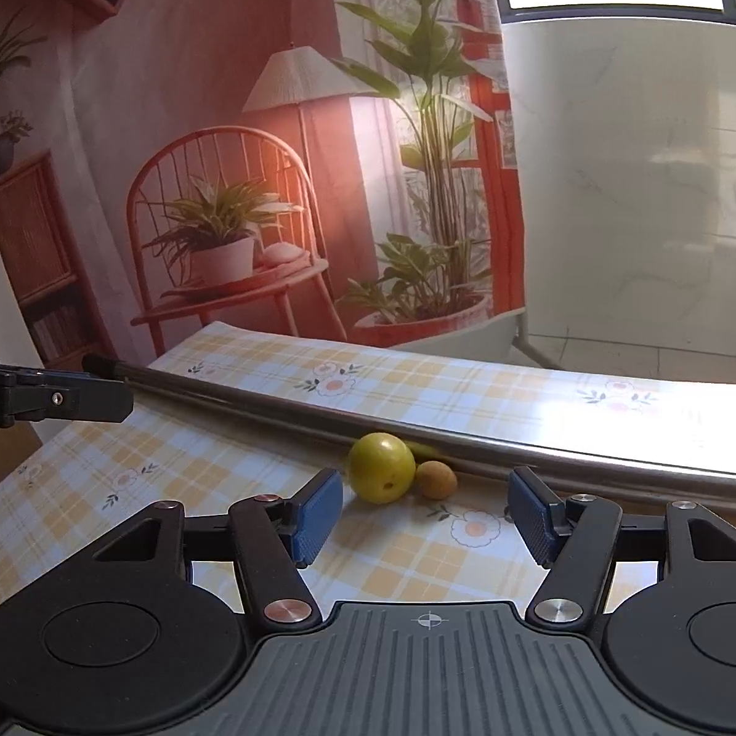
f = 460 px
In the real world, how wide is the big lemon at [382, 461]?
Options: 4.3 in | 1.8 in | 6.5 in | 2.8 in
1.8 in
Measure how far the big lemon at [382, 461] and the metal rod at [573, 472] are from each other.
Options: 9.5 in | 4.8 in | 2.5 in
4.8 in
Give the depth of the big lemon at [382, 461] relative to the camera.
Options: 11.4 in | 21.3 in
11.4 in
